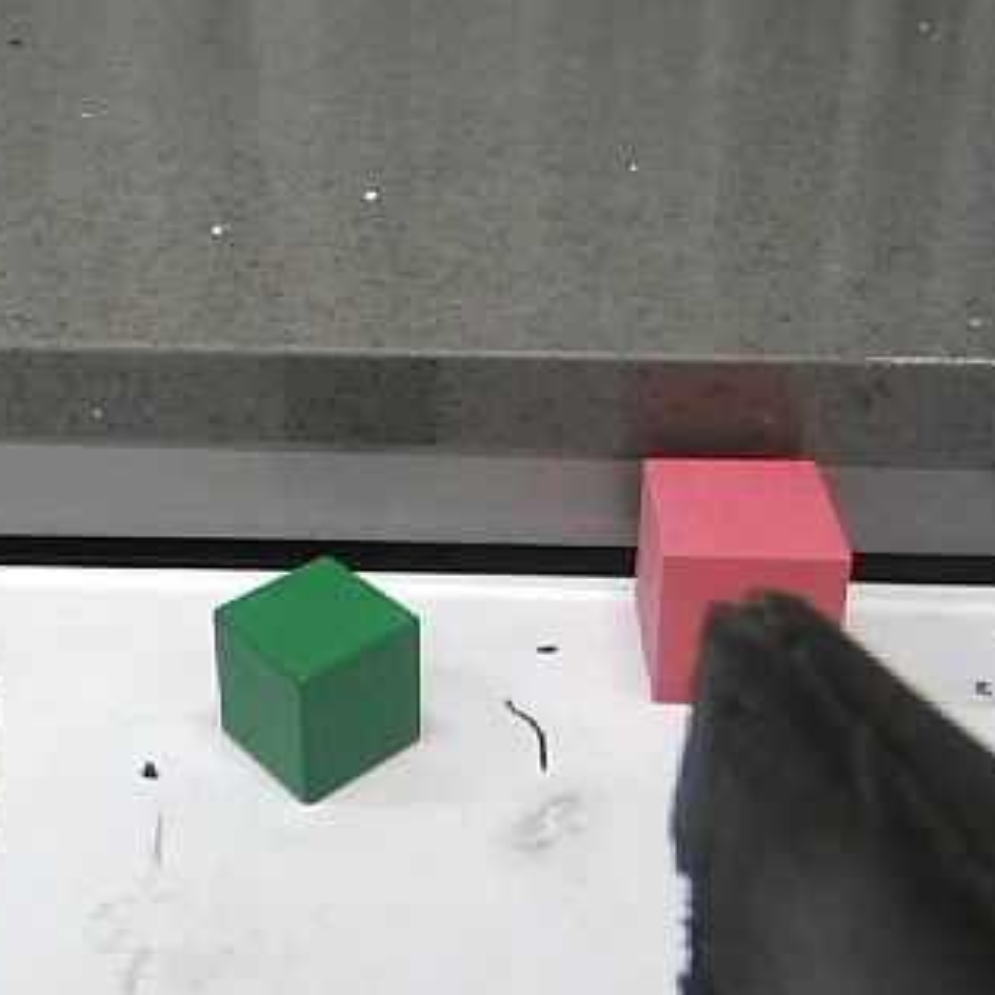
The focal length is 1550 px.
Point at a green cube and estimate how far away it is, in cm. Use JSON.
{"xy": [320, 699], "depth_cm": 47.1}
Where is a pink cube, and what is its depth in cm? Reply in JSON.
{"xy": [728, 525], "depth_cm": 51.1}
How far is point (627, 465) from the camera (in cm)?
56.8
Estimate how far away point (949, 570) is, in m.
0.581
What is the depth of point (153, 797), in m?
0.489
